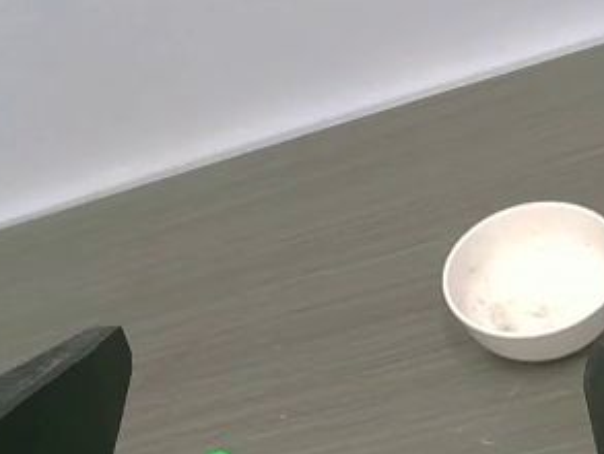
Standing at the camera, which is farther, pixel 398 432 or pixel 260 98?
pixel 260 98

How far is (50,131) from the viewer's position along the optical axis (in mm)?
833

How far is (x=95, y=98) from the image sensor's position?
80.5cm

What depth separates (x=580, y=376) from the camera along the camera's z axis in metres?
0.47

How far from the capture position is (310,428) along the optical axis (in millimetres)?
522

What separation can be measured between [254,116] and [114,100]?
0.14m

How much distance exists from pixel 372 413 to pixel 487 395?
0.07 m

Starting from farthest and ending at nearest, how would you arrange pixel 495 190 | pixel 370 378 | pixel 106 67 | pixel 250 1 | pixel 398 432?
pixel 106 67 > pixel 250 1 > pixel 495 190 > pixel 370 378 > pixel 398 432

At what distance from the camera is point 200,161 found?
82.2 centimetres

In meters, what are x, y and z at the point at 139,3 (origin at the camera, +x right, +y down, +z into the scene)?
(-0.144, -0.199, 0.739)

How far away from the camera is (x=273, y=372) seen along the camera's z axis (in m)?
0.57

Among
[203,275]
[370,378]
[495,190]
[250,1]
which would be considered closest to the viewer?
[370,378]

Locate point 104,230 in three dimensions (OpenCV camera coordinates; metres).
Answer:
(-0.189, 0.004, 0.792)

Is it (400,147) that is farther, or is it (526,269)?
(400,147)

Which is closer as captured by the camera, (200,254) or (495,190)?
(495,190)

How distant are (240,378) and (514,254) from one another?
0.696ft

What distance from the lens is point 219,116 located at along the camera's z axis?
0.81 meters

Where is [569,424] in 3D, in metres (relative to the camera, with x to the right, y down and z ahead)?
(0.154, 0.113, 0.450)

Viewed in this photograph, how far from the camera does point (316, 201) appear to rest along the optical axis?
0.70 metres

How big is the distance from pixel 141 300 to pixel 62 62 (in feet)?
0.82

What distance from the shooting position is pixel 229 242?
0.70 meters

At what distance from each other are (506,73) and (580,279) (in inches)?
11.47

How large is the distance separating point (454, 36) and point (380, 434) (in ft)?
1.33
